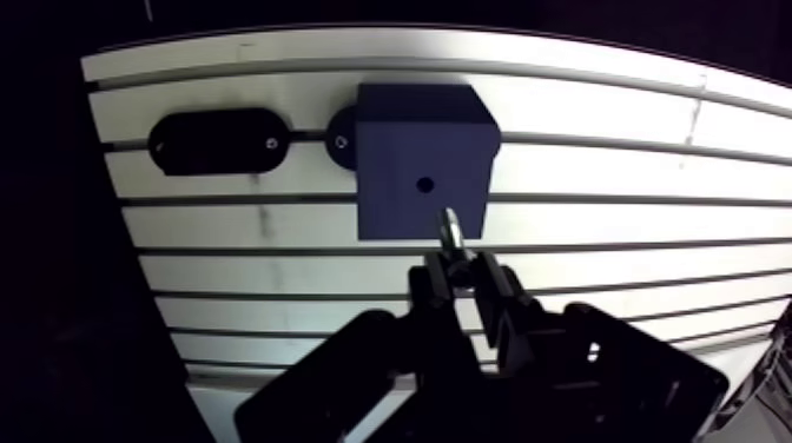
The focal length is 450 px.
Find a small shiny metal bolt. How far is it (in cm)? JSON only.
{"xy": [450, 227], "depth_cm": 19.9}
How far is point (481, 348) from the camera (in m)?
0.432
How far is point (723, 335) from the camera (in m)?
0.462
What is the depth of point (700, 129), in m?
0.298
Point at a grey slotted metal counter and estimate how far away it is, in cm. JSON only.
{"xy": [612, 165], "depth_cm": 31.9}
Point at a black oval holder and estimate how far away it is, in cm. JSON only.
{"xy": [218, 139], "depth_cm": 28.9}
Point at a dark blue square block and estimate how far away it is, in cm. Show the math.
Position in the image: (407, 134)
Opposite edges: (357, 161), (492, 161)
Size in the image = 492 - 357 = 135 px
Actual size ≈ 7.3 cm
Distance = focal length × actual size / size in the image = 450 × 7.3 / 135 = 24.3 cm
